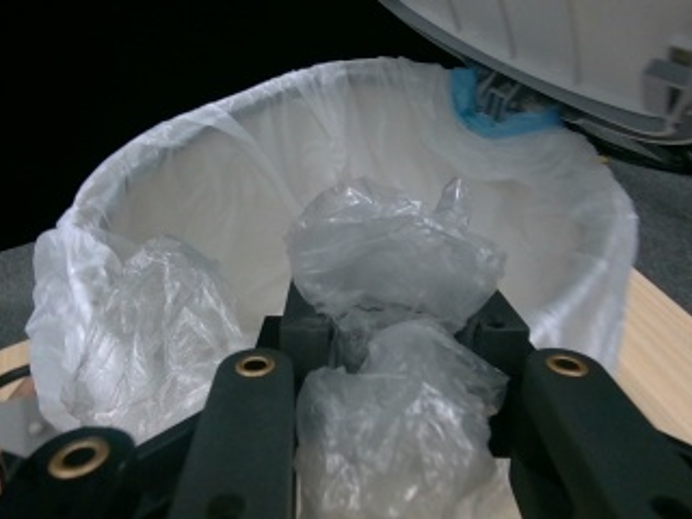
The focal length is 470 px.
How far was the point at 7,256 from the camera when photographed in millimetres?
1298

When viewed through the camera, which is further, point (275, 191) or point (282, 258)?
point (282, 258)

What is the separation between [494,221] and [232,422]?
0.213 metres

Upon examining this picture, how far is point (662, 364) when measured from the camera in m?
0.401

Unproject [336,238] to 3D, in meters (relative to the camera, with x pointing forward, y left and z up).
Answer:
(0.097, 0.002, 0.004)

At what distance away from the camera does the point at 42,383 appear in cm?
16.7

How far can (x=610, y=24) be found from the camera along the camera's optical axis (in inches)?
5.69

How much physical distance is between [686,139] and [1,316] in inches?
56.25

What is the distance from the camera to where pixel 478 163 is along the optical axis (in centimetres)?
22.2

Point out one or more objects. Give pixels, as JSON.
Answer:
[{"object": "crumpled clear plastic bag", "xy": [392, 260]}]

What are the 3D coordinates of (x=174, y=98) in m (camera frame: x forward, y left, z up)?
(1.049, 0.387, 0.362)

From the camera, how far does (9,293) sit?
4.001ft

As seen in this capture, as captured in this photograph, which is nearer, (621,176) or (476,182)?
(476,182)

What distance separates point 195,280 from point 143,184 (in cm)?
9.1

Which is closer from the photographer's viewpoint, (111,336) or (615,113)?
(111,336)

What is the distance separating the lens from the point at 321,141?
0.274m

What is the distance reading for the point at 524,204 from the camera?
220 mm

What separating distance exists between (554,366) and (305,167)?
228 mm
